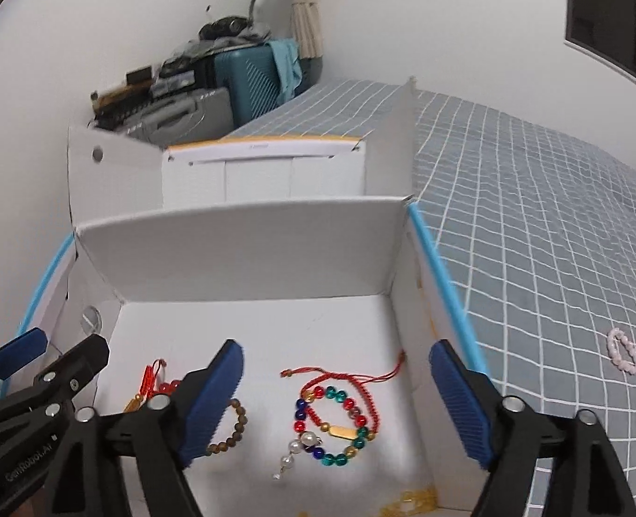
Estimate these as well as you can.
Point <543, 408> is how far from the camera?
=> Roughly 18.3 centimeters
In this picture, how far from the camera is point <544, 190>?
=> Roughly 50.4 centimeters
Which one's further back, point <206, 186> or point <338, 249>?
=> Point <206, 186>
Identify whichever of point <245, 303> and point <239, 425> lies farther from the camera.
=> Point <245, 303>
